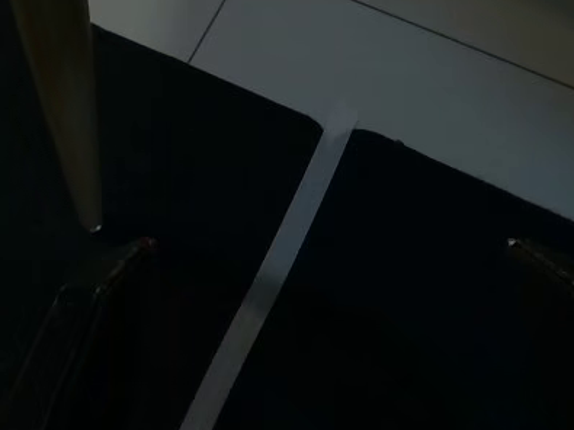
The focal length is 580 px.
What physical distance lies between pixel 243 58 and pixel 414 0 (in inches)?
9.59

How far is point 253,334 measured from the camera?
62.4 cm

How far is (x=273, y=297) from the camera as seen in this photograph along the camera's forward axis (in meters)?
0.636

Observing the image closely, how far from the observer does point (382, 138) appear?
69.2cm

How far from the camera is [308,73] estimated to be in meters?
0.713

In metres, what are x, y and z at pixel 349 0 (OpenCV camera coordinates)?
(0.081, -0.279, 0.748)

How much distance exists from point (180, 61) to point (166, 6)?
84 mm

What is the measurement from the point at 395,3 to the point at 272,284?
0.403 m

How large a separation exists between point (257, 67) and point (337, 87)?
0.102m

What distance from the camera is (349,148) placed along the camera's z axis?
685 mm

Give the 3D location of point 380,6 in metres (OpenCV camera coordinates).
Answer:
(0.121, -0.272, 0.749)

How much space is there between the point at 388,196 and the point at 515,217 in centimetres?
15.0

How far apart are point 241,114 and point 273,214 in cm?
13.0

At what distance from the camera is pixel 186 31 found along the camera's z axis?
28.57 inches

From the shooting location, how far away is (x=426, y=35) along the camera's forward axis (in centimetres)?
74.2

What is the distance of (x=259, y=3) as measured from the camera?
0.738m

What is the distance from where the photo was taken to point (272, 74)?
2.333 ft

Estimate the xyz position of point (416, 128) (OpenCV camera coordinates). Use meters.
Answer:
(0.156, -0.105, 0.700)
